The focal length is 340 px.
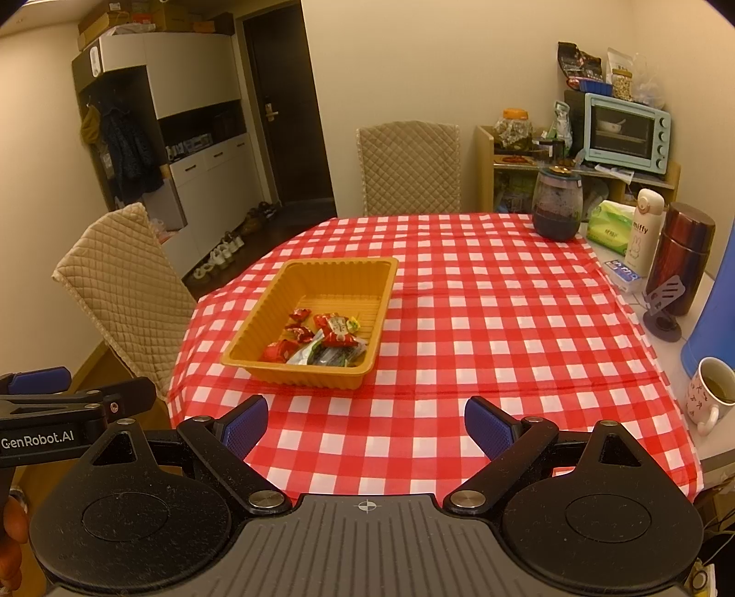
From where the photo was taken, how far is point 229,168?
8.930 ft

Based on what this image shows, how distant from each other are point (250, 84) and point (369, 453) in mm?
3557

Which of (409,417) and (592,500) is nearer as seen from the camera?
(592,500)

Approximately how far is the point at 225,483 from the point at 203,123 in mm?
3276

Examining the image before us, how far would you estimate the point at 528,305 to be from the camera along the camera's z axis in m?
0.553

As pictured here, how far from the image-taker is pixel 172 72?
1773mm

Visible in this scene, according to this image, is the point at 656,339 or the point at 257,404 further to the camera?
the point at 656,339

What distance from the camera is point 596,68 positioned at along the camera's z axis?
3.274ft

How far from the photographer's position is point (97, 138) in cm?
153.4

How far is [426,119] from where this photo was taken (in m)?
1.404

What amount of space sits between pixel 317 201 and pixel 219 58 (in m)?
1.857

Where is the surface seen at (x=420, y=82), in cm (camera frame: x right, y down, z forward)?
(25.1, -108.4, 130.3)

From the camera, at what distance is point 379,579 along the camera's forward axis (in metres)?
0.039

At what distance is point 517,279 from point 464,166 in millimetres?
1119

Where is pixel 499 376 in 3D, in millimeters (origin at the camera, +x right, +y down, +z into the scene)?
(183, 82, 443)

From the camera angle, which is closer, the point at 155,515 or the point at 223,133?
the point at 155,515

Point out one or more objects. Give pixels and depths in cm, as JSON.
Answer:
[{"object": "red-and-white checked tablecloth", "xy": [483, 330], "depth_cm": 52.0}, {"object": "pale blue toaster oven", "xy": [627, 131], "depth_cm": 97.1}]

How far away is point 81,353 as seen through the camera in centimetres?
171.1
